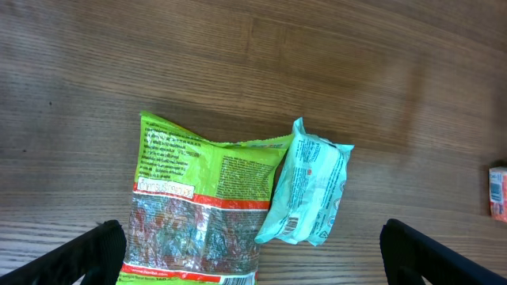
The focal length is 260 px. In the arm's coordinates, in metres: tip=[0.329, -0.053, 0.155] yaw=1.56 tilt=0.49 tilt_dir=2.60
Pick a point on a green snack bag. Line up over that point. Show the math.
Green snack bag: pixel (203, 181)
Where the gripper would land: (211, 175)
Gap right in the image ≈ -0.008 m
Gap up in the image ≈ -0.006 m
Image right, in the arm's axes = (cos(yaw), sin(yaw)) = (cos(1.56), sin(1.56)) = (0.011, 1.000)
Image up, in the arm's axes = (-sin(yaw), cos(yaw)) = (-1.000, 0.011)
Move = gap right × image right + gap up × image up = -0.008 × (0.011, 1.000) + (-0.006) × (-1.000, 0.011) = (0.006, -0.008) m
Target = tip + move = (0.329, -0.053) + (0.006, -0.008) = (0.335, -0.061) m
Length of the move = √(0.006² + (-0.008)²) = 0.010 m
Lined up to begin with (within 0.02 m)? 0.010 < 0.02, so yes
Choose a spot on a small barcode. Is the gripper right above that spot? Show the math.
Small barcode: pixel (293, 220)
Where the gripper would land: (211, 175)
Gap right in the image ≈ 0.076 m
Gap up in the image ≈ -0.044 m
Image right, in the arm's axes = (cos(yaw), sin(yaw)) = (cos(1.56), sin(1.56)) = (0.011, 1.000)
Image up, in the arm's axes = (-sin(yaw), cos(yaw)) = (-1.000, 0.011)
Move = gap right × image right + gap up × image up = 0.076 × (0.011, 1.000) + (-0.044) × (-1.000, 0.011) = (0.045, 0.076) m
Target = tip + move = (0.329, -0.053) + (0.045, 0.076) = (0.374, 0.023) m
Length of the move = √(0.045² + 0.076²) = 0.088 m
Lined up (within 0.02 m)? 0.088 ≥ 0.02, so no
